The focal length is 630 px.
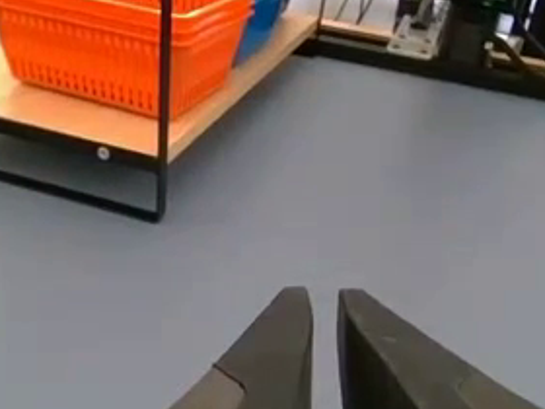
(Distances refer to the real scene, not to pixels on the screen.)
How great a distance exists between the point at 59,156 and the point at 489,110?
0.42 meters

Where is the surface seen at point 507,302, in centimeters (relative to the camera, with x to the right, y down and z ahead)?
(13.3, 5.6, 35.9)

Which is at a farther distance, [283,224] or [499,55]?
[499,55]

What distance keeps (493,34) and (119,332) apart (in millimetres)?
563

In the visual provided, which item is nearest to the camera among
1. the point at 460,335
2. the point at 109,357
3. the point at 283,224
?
the point at 109,357

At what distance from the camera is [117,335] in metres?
0.30

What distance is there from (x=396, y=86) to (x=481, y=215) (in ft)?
0.83

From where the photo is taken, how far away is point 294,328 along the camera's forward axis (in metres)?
0.09

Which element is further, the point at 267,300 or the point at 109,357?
the point at 267,300

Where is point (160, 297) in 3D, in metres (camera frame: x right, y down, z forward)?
(-0.059, 0.049, 0.331)

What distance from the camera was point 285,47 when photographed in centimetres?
60.0

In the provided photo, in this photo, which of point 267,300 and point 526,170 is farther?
point 526,170

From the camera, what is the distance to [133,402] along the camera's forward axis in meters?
0.27

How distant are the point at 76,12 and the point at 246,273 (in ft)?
0.62

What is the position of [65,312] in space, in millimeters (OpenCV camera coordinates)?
(-104, 54, 312)

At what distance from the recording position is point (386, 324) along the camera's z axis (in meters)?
0.09

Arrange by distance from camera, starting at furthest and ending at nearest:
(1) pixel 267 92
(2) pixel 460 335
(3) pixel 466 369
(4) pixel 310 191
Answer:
(1) pixel 267 92
(4) pixel 310 191
(2) pixel 460 335
(3) pixel 466 369

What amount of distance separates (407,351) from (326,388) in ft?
0.71

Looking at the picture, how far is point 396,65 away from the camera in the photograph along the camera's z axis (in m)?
0.71

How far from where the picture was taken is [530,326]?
34.1 centimetres

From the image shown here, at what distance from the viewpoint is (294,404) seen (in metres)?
0.07

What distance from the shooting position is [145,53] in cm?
37.9

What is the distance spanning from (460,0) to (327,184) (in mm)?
349
